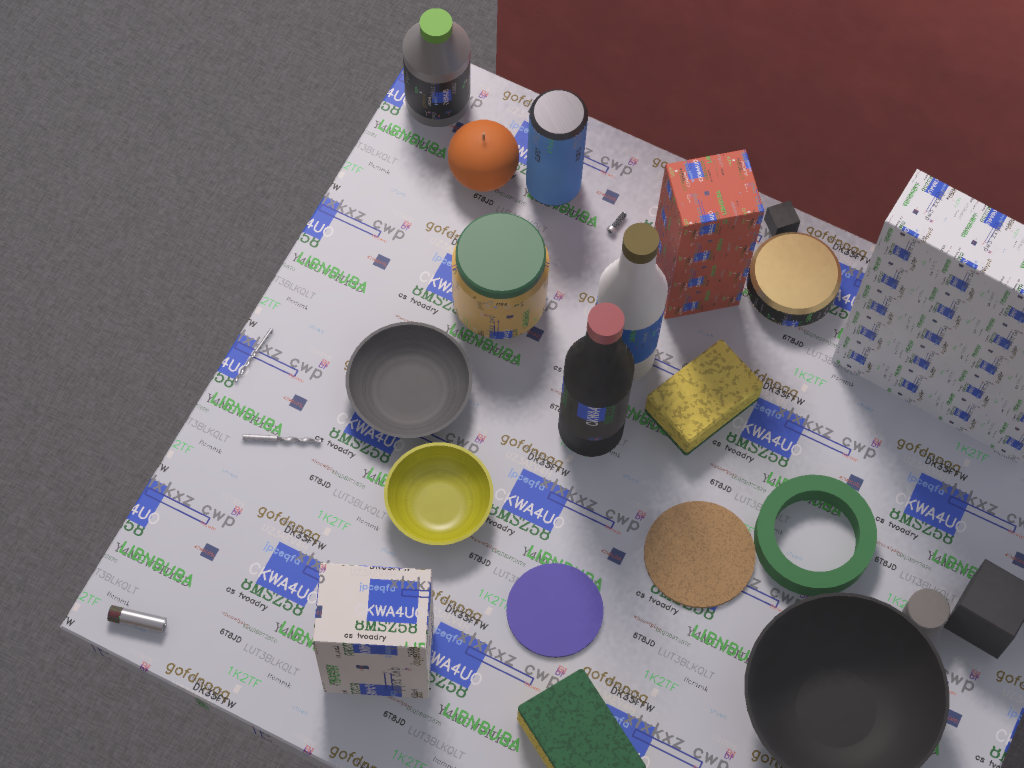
Measure the straight-line distance from the can at x=556, y=146 to the point at x=985, y=413. (Unit: m) 0.45 m.
What's the z-distance of the jar at x=500, y=276 from the camera (m)? 1.91 m.
camera to the can at x=556, y=146 distance pls
(Unit: m) 1.94 m.
Say the depth of the bottle at x=637, y=293. (Unit: m) 1.83 m.
What depth would a depth sensor at the camera report for the point at x=470, y=148 (m)? 2.01 m.
If you measured straight from the point at x=358, y=635 to the bottle at x=637, y=293 with a ruler, what would you get (m)? 0.38 m.
Which has the lower depth value, the point at x=509, y=69 or the point at x=985, y=413? The point at x=985, y=413.
How far is the point at x=625, y=738 from the jar at x=500, y=276 (m)? 0.42 m.
